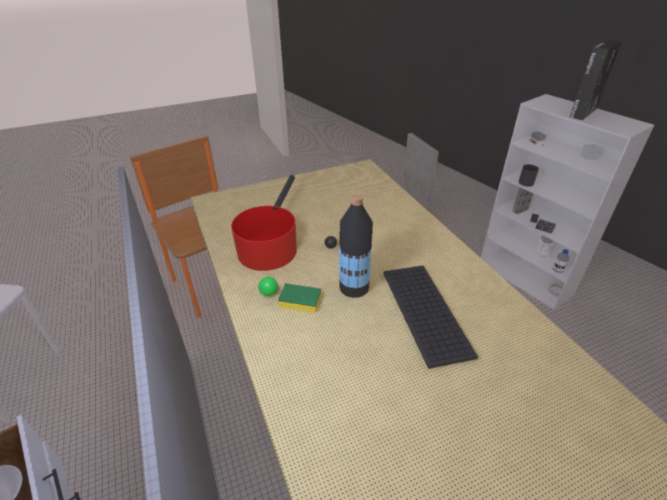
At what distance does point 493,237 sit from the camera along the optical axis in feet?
8.758

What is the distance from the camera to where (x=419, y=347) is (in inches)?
42.62

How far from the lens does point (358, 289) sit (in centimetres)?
122.0

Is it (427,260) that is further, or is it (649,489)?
(427,260)

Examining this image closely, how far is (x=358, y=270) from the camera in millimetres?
1175

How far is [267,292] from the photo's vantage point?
121.6 cm

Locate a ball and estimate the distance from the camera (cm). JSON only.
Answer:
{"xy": [268, 286], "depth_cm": 121.1}

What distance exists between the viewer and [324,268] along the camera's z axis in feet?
4.401

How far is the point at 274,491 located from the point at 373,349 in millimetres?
1003

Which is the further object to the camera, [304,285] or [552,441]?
[304,285]

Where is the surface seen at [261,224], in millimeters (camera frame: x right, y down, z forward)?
(-244, -86, 1455)

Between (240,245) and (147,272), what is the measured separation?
0.330 m

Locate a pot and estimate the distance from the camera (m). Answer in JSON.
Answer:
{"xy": [266, 229], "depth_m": 1.471}

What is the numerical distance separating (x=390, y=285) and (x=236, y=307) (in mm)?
448

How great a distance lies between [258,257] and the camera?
1299mm

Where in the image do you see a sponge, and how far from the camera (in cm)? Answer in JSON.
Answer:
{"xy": [299, 297], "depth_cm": 119.8}

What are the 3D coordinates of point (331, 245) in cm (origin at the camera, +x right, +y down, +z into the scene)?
(-0.7, -1.5, 139.4)

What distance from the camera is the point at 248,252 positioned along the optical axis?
129.8cm

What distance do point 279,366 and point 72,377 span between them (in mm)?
1636

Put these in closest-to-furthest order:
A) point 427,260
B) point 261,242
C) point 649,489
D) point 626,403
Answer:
point 649,489, point 626,403, point 261,242, point 427,260

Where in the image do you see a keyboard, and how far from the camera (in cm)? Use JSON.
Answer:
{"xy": [428, 317], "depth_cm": 115.4}
